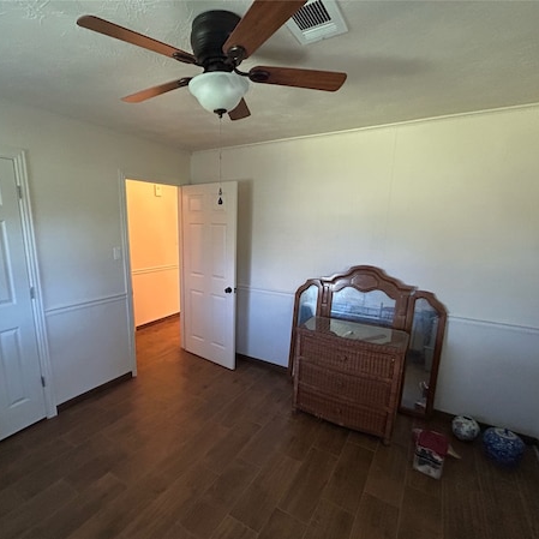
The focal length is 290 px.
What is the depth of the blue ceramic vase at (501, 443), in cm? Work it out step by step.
Endpoints: (483, 446), (525, 446)
Actual span ≈ 27.0 cm
Apparent span = 525 - 483 = 42 px
Distance from the camera = focal length * actual span / apparent span = 290 * 27.0 / 42 = 186.4 cm
